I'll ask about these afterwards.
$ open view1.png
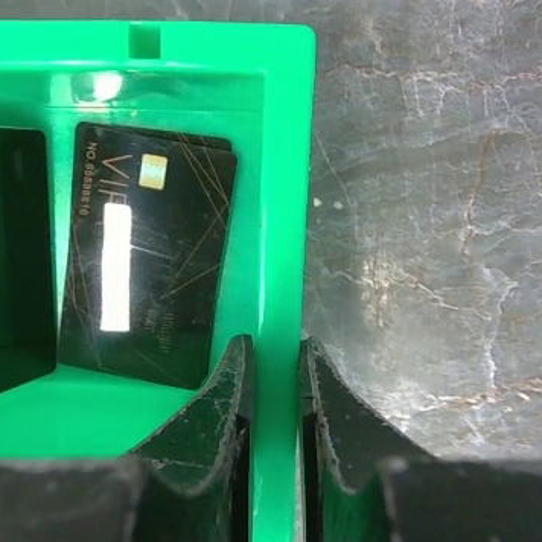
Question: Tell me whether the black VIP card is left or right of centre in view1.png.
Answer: Left

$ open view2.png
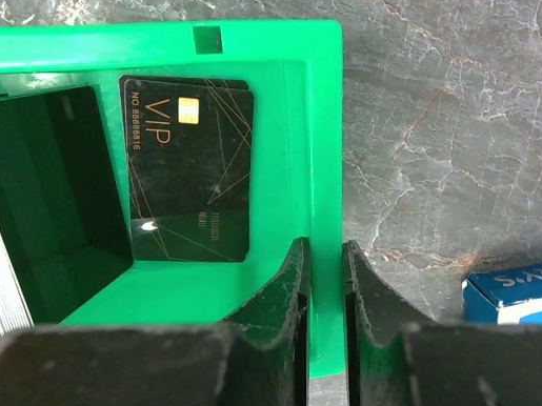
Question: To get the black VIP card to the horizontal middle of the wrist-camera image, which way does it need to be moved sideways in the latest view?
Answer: Right

